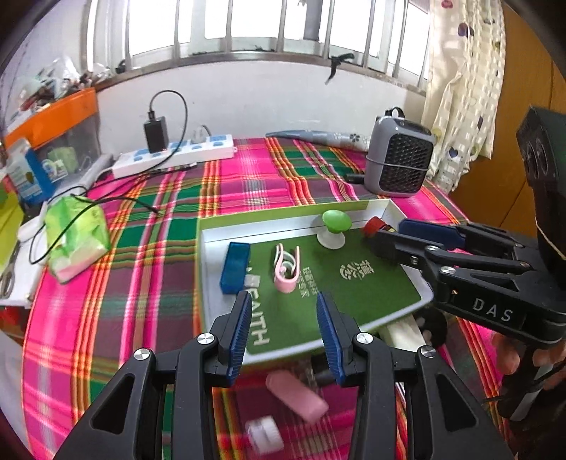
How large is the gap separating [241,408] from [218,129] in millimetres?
620

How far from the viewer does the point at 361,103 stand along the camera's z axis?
574 mm

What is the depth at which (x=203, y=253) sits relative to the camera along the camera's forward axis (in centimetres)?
20.5

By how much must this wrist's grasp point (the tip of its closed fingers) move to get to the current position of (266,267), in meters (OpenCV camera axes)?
(-0.015, -0.008, 0.085)

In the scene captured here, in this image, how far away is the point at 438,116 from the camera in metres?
0.454

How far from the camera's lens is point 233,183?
312 mm

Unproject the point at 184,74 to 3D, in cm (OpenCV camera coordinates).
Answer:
(-25.3, -43.0, 39.9)

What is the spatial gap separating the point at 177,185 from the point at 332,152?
1.074 feet

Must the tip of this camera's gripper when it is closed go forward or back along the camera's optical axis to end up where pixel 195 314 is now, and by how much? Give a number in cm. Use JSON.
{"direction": "forward", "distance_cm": 4.4}

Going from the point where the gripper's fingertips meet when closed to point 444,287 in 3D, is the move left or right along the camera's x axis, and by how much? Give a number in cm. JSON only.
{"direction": "right", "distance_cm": 7.0}

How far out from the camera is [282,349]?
0.159 m

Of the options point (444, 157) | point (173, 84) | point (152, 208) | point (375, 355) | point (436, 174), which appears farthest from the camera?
point (436, 174)

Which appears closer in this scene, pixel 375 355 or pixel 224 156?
pixel 375 355

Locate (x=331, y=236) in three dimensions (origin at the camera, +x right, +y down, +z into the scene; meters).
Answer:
(0.056, -0.005, 0.241)

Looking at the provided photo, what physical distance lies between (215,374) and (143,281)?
176mm

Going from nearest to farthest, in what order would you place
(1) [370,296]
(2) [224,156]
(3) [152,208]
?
(1) [370,296] → (3) [152,208] → (2) [224,156]

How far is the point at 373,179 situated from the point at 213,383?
12.94 inches

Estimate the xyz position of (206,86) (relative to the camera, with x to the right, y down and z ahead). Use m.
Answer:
(-0.198, -0.406, 0.443)

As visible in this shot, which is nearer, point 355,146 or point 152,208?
point 152,208

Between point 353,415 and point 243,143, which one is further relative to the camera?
point 243,143

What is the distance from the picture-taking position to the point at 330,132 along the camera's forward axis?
0.442 m

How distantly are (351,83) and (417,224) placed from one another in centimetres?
60.9

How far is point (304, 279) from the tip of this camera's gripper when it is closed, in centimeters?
8.1

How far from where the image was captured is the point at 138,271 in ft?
0.650

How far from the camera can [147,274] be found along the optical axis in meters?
0.198

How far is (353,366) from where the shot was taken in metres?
0.066

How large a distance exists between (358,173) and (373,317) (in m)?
0.284
